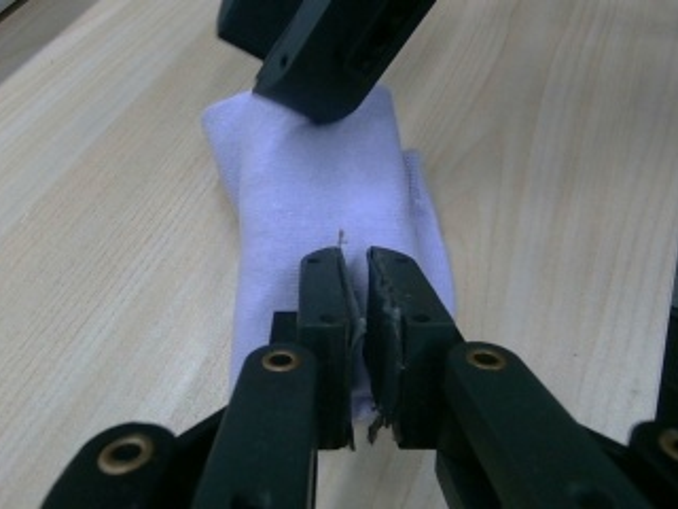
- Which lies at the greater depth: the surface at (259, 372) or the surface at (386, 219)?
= surface at (386, 219)
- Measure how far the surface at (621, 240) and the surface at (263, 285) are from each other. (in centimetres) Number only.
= 11.7
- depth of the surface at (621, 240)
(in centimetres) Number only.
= 14.8
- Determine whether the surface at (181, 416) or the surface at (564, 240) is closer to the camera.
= surface at (181, 416)
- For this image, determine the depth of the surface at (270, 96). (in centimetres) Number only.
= 9.9
